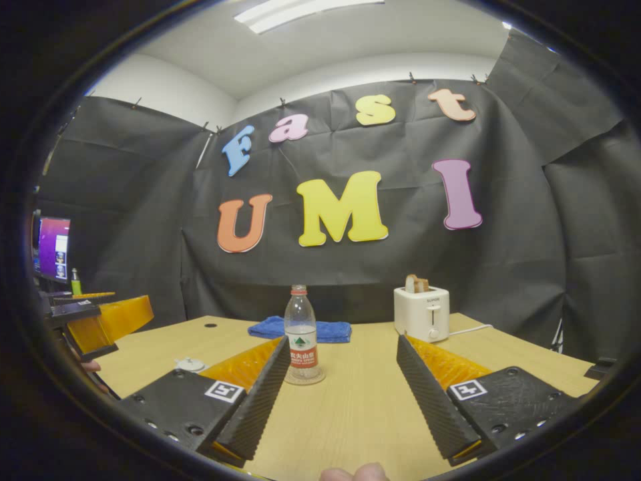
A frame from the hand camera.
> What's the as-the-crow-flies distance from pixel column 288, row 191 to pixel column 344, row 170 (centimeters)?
25.3
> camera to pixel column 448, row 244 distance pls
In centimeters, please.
59.1
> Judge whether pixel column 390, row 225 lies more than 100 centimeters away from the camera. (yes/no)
no
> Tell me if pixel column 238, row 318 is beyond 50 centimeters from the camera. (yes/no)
yes
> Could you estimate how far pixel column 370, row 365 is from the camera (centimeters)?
37.1
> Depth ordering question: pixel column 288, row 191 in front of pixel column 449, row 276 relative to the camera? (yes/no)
no
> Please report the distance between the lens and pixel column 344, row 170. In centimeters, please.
82.6
